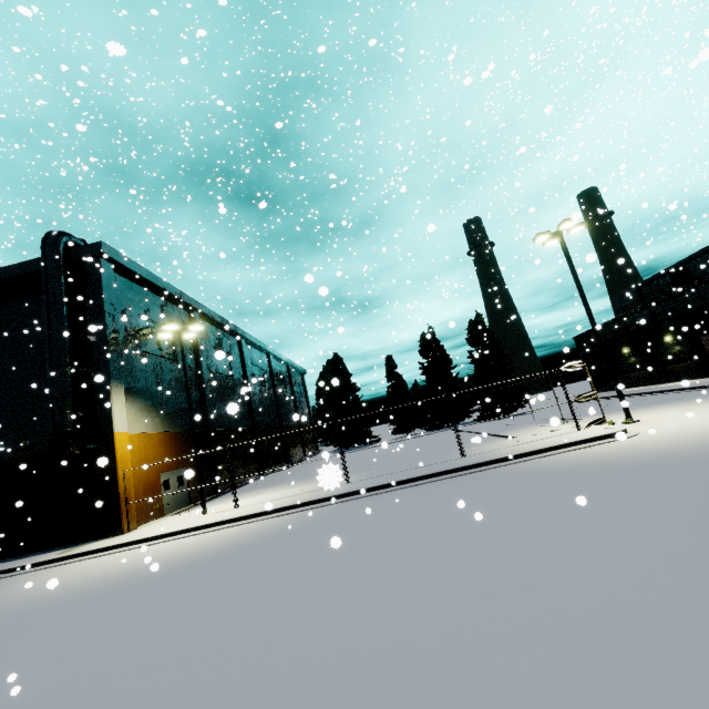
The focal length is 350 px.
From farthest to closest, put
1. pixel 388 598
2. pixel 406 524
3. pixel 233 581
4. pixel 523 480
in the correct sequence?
pixel 523 480 > pixel 406 524 > pixel 233 581 > pixel 388 598

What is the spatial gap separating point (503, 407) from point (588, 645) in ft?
128

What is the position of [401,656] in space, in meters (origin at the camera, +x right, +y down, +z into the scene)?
(0.55, 3.53, 4.14)

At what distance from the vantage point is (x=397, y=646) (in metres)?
4.34

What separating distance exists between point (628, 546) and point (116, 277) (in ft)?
86.6

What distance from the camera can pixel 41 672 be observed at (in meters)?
5.83

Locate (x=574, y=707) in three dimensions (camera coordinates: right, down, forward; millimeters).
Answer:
(1865, 2992, 3006)

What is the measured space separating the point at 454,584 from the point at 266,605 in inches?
133

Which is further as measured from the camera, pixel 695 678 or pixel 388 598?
pixel 388 598

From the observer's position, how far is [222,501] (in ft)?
75.2

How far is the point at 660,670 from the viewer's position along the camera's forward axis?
3.17 metres

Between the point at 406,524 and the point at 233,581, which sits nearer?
the point at 233,581

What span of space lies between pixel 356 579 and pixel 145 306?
945 inches

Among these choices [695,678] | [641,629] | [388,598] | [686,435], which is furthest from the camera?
[686,435]

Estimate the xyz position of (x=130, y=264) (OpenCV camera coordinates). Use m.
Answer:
(-13.95, -5.62, 22.05)

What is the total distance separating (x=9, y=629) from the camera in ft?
27.1

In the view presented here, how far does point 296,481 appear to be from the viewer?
24.5 m

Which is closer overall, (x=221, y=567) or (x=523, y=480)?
(x=221, y=567)

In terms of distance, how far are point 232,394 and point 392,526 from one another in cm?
2878

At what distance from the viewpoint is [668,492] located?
23.8 feet

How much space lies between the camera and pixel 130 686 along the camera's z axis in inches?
191

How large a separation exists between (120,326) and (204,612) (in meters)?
19.5

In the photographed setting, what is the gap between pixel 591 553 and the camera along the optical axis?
554 centimetres
